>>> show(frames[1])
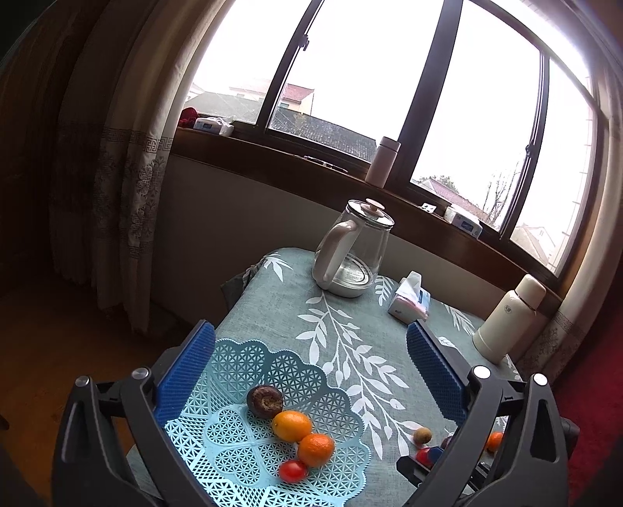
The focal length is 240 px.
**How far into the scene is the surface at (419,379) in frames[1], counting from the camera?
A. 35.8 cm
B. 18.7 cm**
A

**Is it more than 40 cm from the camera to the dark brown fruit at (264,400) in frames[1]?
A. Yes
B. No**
B

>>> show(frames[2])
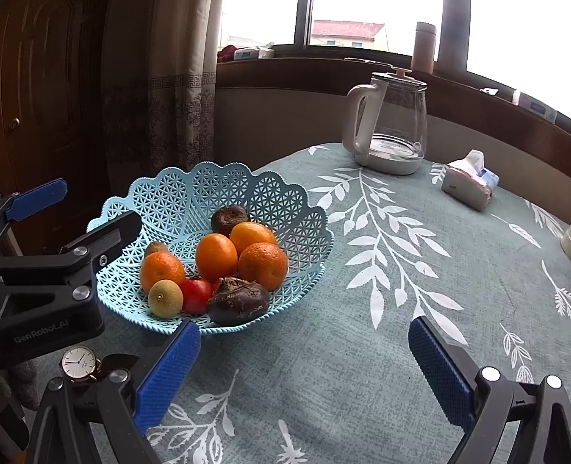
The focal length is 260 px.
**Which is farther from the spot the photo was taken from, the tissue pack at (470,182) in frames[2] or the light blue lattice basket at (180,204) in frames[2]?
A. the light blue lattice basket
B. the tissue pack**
B

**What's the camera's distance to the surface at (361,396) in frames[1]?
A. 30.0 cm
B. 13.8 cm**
A

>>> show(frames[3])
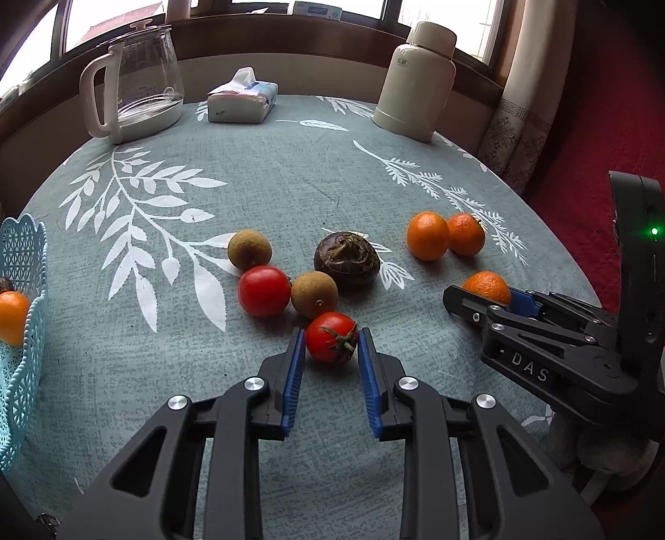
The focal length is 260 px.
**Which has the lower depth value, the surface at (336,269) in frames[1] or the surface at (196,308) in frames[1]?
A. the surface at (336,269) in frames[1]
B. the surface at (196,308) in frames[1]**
A

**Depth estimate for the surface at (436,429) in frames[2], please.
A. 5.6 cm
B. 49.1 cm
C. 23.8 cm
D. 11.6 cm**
D

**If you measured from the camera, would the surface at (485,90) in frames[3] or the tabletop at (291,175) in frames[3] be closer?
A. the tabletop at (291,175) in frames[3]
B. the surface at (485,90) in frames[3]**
A

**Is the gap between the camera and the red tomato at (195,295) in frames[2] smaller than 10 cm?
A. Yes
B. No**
B

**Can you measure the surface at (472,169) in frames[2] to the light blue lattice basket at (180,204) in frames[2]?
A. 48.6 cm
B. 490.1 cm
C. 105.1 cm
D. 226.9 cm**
A

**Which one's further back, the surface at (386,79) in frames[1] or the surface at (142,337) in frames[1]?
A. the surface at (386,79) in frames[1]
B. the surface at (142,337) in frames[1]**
B

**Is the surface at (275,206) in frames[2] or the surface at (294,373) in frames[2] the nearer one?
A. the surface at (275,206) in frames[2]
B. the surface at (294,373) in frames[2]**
B

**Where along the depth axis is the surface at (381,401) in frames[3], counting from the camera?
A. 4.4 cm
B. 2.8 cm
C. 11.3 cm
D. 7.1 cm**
D

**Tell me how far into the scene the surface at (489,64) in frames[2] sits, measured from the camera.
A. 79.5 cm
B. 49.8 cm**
B

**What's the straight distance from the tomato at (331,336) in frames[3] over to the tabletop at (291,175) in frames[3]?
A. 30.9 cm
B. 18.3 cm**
B

